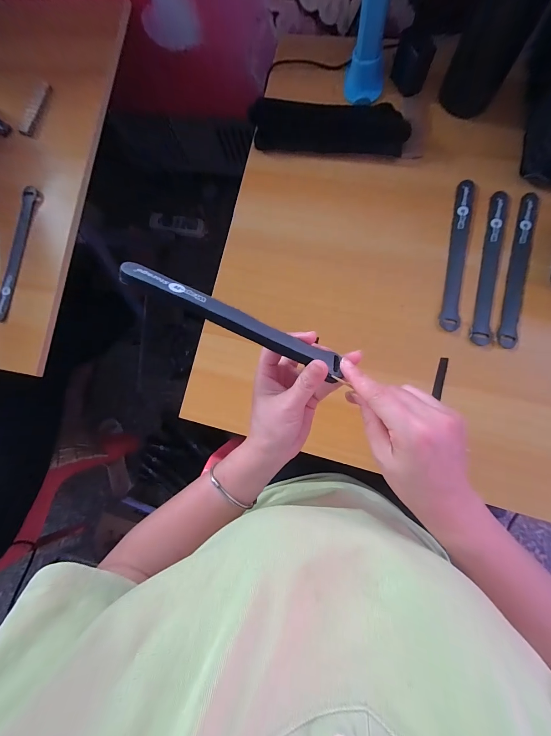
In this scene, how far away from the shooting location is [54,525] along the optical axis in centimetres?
97.0

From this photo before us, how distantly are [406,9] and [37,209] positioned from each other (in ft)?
2.04

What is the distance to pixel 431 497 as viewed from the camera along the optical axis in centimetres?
22.3

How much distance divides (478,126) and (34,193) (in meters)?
0.66

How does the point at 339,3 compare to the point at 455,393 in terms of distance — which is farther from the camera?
the point at 339,3

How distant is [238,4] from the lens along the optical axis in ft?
1.59

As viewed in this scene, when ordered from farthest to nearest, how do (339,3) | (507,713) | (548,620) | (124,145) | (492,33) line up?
(124,145), (339,3), (492,33), (548,620), (507,713)

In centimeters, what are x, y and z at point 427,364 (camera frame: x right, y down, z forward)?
(18.9, -0.5, 36.8)

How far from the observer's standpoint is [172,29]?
539 mm

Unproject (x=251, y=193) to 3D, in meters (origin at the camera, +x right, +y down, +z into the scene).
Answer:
(-0.036, -0.260, 0.440)

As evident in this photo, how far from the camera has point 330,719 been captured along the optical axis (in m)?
0.15

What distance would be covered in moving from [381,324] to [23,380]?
2.428ft

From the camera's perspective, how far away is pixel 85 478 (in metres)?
1.01

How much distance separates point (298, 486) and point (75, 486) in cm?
95.2

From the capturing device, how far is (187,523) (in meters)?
0.29

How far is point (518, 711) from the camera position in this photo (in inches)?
6.04

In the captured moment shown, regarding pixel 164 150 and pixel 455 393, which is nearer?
pixel 455 393

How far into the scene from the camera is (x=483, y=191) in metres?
0.39

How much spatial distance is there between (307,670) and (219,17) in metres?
0.85

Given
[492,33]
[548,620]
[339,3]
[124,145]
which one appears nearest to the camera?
[548,620]

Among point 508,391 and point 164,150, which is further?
point 164,150

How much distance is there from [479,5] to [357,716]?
0.64 metres

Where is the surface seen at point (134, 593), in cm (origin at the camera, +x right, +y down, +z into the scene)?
(-9.1, 14.6, 19.2)
